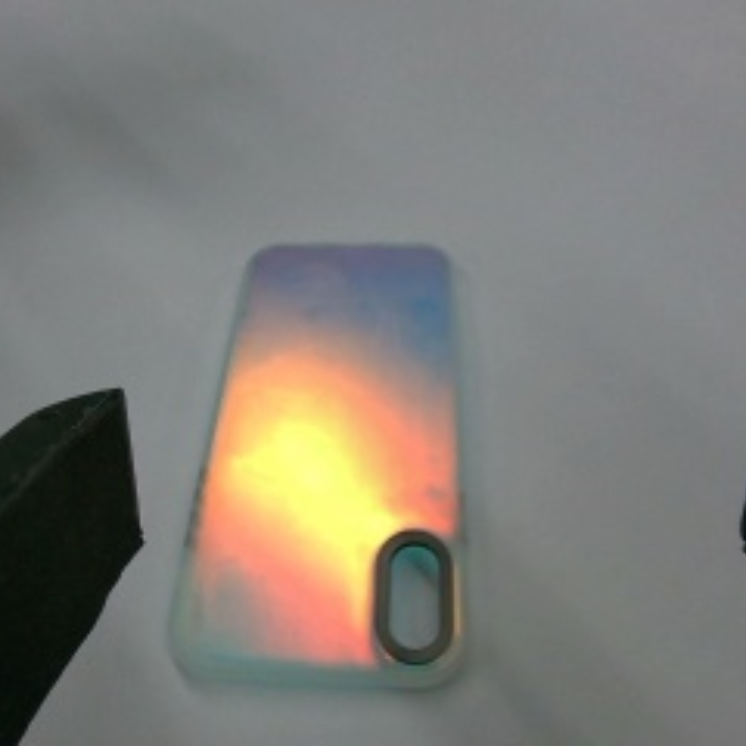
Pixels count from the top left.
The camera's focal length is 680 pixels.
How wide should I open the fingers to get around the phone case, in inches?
3.0 inches
